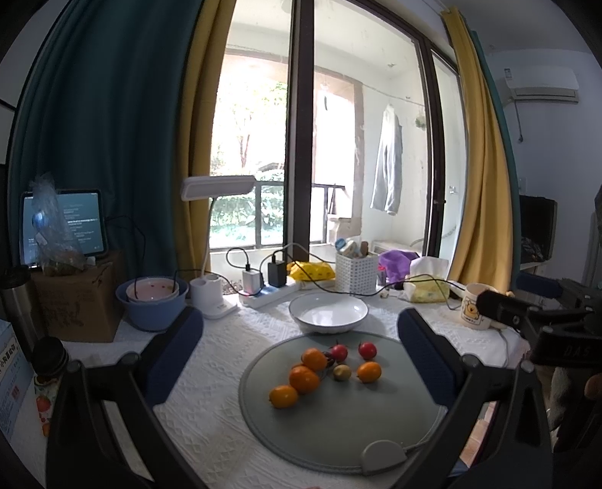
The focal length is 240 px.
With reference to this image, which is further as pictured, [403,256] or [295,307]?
[403,256]

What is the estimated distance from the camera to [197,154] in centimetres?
45.5

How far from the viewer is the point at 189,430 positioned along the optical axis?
19.4 centimetres

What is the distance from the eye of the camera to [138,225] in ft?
1.58

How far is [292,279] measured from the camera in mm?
683

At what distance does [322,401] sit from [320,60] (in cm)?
117.9

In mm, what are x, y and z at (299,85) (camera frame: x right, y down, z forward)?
(-2, -519, 638)

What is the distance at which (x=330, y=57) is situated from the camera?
82.4cm

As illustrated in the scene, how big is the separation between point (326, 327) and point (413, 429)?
0.25 meters

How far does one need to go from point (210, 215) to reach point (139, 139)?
26.7cm

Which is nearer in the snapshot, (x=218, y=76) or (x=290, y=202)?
(x=218, y=76)

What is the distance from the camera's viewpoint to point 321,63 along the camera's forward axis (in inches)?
32.29

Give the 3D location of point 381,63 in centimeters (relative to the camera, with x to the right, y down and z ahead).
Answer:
(44.8, -99.7, 94.7)

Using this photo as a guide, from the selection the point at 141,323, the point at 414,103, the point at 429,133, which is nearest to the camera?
the point at 141,323

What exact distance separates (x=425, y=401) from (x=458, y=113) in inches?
73.84

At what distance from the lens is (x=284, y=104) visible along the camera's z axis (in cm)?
70.6

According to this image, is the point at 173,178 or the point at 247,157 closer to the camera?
the point at 173,178

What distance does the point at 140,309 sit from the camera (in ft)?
1.13

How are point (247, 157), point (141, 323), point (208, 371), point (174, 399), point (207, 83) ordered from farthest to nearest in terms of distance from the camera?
point (247, 157), point (207, 83), point (141, 323), point (208, 371), point (174, 399)

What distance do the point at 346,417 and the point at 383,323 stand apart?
0.28 m

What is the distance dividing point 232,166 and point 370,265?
1.721ft

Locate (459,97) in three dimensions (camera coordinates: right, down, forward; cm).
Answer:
(119.6, -110.4, 119.7)

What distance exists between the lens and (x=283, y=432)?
213 mm
